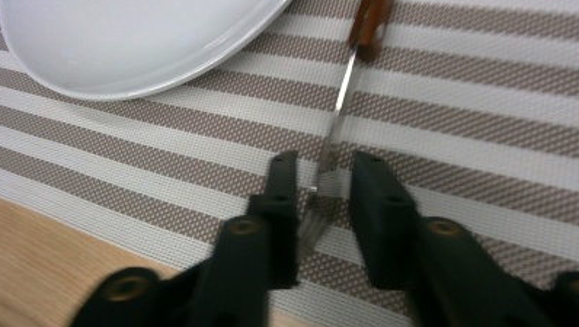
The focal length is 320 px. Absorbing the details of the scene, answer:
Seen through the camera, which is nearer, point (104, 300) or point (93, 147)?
point (104, 300)

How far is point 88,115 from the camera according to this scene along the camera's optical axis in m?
0.172

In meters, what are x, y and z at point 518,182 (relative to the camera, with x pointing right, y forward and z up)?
(0.081, 0.109, -0.007)

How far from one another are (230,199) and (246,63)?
0.066 meters

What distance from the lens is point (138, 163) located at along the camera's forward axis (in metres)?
0.155

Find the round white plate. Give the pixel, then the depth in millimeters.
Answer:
(131,34), 171 millimeters

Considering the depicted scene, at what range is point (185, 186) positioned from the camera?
145mm

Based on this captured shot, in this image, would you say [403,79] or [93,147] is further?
[93,147]

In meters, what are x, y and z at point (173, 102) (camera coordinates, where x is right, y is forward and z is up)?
(-0.058, 0.158, 0.030)

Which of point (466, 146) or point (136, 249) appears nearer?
point (466, 146)

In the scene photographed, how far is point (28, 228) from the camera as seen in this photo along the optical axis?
0.164m

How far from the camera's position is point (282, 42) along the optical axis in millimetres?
149

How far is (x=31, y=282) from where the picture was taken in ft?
0.509

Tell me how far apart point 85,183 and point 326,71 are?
132mm

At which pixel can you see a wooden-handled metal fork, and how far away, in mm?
(342,99), 128 mm

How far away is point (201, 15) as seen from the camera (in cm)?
16.1

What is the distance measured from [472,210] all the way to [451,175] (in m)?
0.014

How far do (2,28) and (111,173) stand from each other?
111mm

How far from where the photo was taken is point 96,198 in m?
0.157
